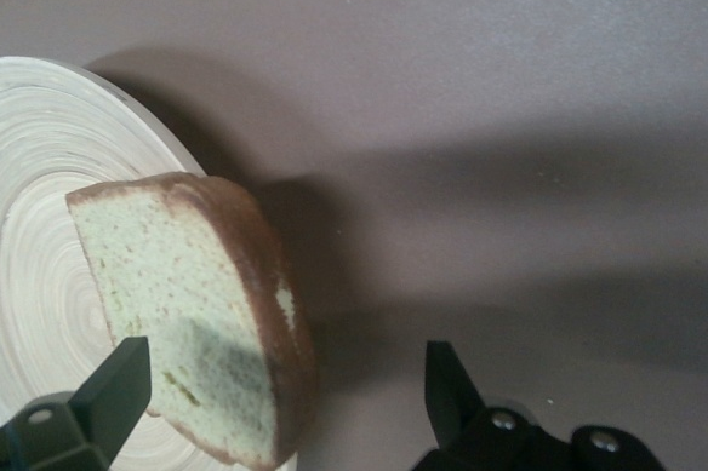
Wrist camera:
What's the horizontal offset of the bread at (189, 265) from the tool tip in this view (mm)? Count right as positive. -35
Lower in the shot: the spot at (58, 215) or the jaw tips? the jaw tips
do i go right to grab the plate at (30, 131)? no
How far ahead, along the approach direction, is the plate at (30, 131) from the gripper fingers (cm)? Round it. 9
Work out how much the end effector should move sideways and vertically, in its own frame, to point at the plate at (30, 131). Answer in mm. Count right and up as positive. -144, 77
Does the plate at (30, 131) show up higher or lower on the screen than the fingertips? higher
